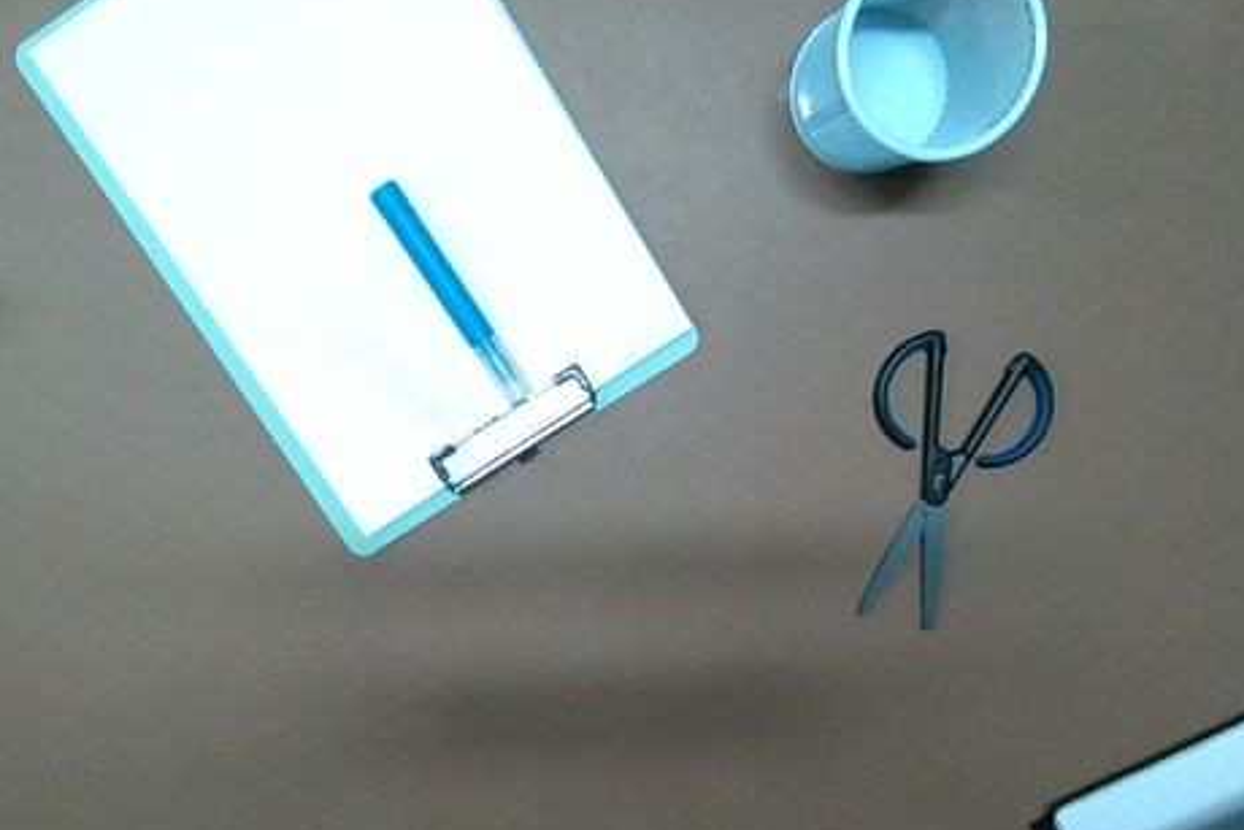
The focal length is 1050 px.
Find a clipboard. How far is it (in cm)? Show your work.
Location: (279, 139)
Endpoints: (178, 302), (544, 71)
Size in pixels = sqrt((544 - 178)^2 + (302 - 71)^2) = 433 px
True size: about 22.3 cm
Depth = focal length * true size / size in pixels = 1050 * 22.3 / 433 = 54.1 cm
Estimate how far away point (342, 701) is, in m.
0.59
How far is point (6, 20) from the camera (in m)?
0.52
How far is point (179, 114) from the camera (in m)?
0.53
